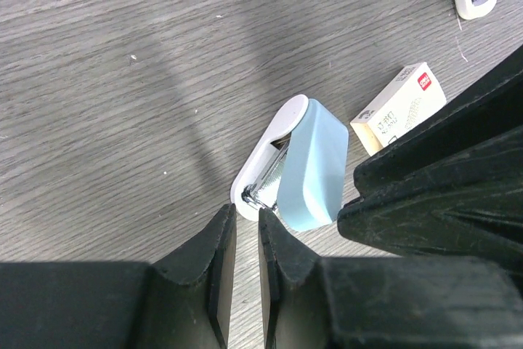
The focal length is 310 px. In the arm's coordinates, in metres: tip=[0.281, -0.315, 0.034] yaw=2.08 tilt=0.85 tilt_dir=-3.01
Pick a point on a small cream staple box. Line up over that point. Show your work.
Small cream staple box: at (396, 109)
Spot straight below the gripper: (237, 209)
Gap right in the picture ~ 0.089 m
Gap up in the picture ~ 0.052 m
Picture right, in the arm's axes = (cos(yaw), sin(yaw)) = (cos(2.08), sin(2.08)) = (-0.487, 0.873)
Picture up, in the arm's axes = (-sin(yaw), cos(yaw)) = (-0.873, -0.487)
Move = gap right * picture right + gap up * picture up = 0.089 * (-0.487, 0.873) + 0.052 * (-0.873, -0.487) = (-0.089, 0.052) m
New position = tip + move = (0.281, -0.315) + (-0.089, 0.052) = (0.192, -0.263) m
Distance to move = sqrt((-0.089)**2 + 0.052**2) = 0.103 m
Already lined up (within 0.02 m)? 0.103 >= 0.02, so no
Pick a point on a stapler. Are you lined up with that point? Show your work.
Stapler: at (307, 167)
Spot straight below the gripper: (237, 209)
Gap right in the picture ~ 0.012 m
Gap up in the picture ~ 0.023 m
Picture right, in the arm's axes = (cos(yaw), sin(yaw)) = (cos(2.08), sin(2.08)) = (-0.487, 0.873)
Picture up, in the arm's axes = (-sin(yaw), cos(yaw)) = (-0.873, -0.487)
Move = gap right * picture right + gap up * picture up = 0.012 * (-0.487, 0.873) + 0.023 * (-0.873, -0.487) = (-0.026, -0.001) m
New position = tip + move = (0.281, -0.315) + (-0.026, -0.001) = (0.255, -0.316) m
Distance to move = sqrt((-0.026)**2 + (-0.001)**2) = 0.026 m
Lined up (within 0.02 m)? 0.026 >= 0.02, so no
